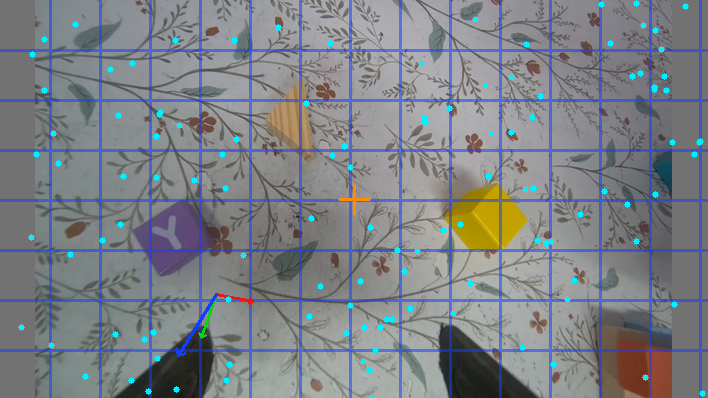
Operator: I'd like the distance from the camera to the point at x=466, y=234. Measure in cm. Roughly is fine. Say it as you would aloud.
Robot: eighteen centimetres
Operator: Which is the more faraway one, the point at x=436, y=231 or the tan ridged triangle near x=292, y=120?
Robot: the point at x=436, y=231
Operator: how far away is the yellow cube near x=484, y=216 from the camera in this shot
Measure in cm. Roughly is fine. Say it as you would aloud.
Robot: seventeen centimetres
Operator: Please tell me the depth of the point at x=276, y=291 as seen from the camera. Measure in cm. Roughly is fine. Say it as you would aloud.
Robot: fifteen centimetres
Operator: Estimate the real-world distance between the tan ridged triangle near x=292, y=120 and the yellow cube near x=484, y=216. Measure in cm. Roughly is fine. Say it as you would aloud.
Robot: fourteen centimetres
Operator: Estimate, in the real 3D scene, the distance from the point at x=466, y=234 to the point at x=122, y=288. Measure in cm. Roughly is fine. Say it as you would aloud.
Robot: twenty-two centimetres
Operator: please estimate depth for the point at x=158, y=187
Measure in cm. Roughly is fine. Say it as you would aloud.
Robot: fourteen centimetres
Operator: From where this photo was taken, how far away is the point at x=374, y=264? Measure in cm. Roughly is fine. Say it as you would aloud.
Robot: seventeen centimetres
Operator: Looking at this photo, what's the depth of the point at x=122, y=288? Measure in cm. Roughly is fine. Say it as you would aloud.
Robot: thirteen centimetres
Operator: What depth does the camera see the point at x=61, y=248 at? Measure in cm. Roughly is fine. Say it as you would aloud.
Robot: twelve centimetres
